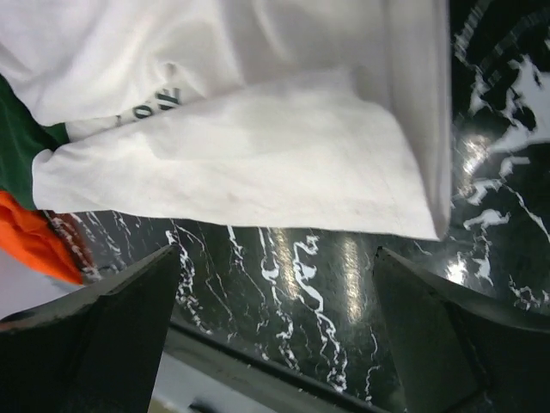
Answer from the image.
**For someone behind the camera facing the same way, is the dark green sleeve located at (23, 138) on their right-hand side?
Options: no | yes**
no

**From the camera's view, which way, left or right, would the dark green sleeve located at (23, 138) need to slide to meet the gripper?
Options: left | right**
right

